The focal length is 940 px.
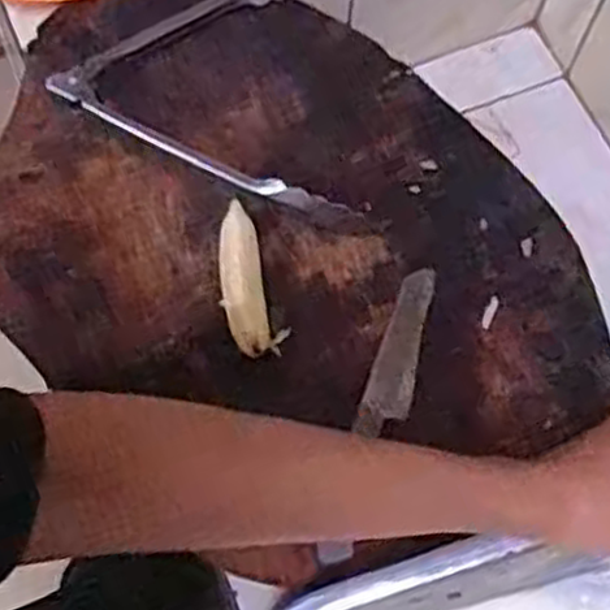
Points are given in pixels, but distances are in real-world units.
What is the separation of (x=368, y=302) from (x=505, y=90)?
0.520 meters

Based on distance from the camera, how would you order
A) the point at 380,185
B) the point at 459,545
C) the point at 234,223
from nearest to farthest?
the point at 459,545 < the point at 234,223 < the point at 380,185

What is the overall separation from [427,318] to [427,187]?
9.3 centimetres

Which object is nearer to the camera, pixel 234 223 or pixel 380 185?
pixel 234 223

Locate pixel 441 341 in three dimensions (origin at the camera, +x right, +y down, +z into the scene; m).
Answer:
(0.079, 0.021, 0.542)

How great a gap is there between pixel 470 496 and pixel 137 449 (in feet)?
0.482

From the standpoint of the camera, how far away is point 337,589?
0.466 metres

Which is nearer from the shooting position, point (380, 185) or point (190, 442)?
point (190, 442)

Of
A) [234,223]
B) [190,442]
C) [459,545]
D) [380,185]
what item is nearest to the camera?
[190,442]

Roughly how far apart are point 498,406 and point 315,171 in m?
0.187

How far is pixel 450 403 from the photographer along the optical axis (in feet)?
1.724

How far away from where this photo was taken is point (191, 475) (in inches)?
14.24

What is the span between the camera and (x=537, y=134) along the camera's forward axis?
0.975 m

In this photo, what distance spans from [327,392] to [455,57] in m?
0.590

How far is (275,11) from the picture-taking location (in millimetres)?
632

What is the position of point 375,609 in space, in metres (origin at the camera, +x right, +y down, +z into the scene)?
(0.035, 0.150, 0.466)

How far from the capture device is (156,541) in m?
0.369

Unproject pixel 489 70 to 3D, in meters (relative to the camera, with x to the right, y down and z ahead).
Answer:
(0.195, -0.248, 0.995)

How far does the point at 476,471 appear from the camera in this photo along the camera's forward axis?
402mm

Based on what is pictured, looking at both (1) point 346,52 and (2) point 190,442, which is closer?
(2) point 190,442

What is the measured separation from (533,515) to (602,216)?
0.581 metres

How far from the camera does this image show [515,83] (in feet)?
3.233

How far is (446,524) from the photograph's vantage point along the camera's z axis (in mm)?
414
